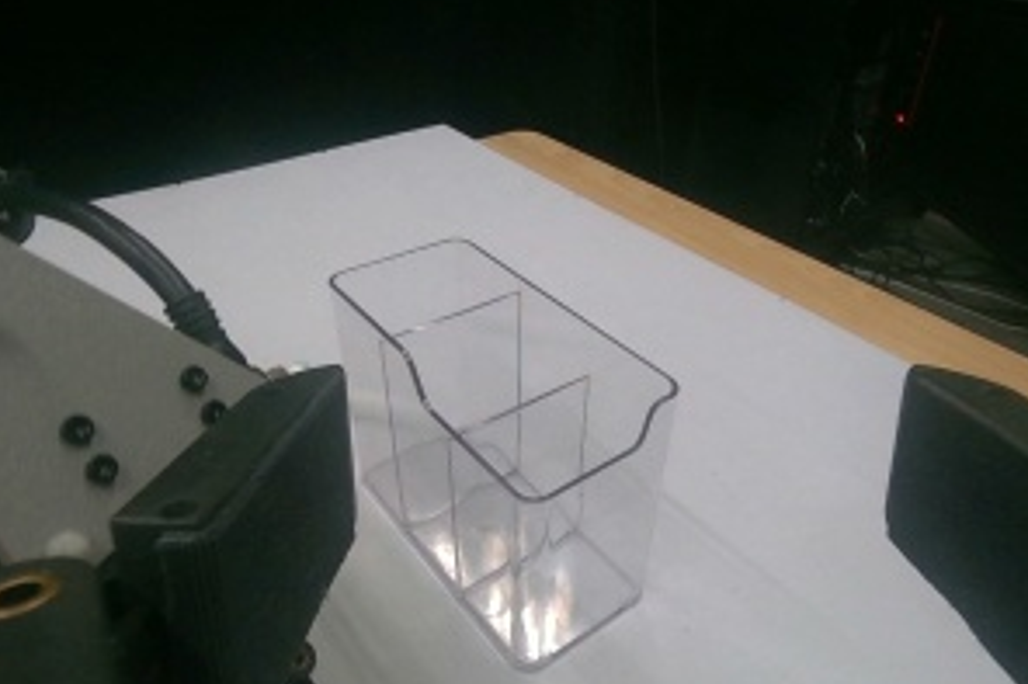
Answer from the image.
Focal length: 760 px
the organizer breadth (cm):
16
sensor-to-organizer distance (cm):
25
